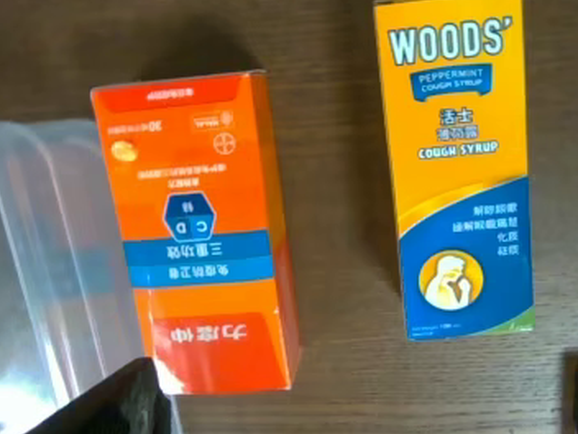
Are the camera and the spot at pixel (429,235) separated by more than 12 centimeters? Yes or no? -> yes
What's the straight distance from the spot at pixel (370,242) over to the spot at pixel (135,326)? -> 13.4 centimeters
How far back from the lens is the spot at pixel (549,18)? -> 22.3 centimeters
Depth reading at the spot at pixel (105,242)? -> 28.7 centimeters
Order the spot at pixel (537,268) and the spot at pixel (135,326) by distance to the camera: which is closest? -> the spot at pixel (537,268)
What depth does the camera see the spot at pixel (388,247) at? -> 26.4 centimeters
How far is the spot at pixel (549,18) away from the spot at pixel (105,242)? -> 24.1 centimeters
